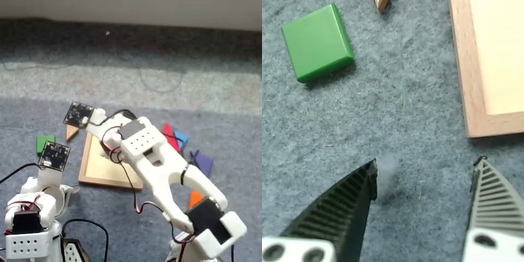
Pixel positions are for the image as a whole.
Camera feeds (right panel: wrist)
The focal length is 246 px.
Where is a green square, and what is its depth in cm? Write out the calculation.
Location: (317, 43)
Edges: (306, 15), (328, 73)
Apparent span = √((328 - 306)² + (73 - 15)²) = 62 px
Real span ≈ 3.6 cm
Distance = focal length × real span / apparent span = 246 × 3.6 / 62 = 14.3 cm
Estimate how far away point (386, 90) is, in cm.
14.0
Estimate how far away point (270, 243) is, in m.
0.074
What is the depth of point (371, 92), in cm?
14.1
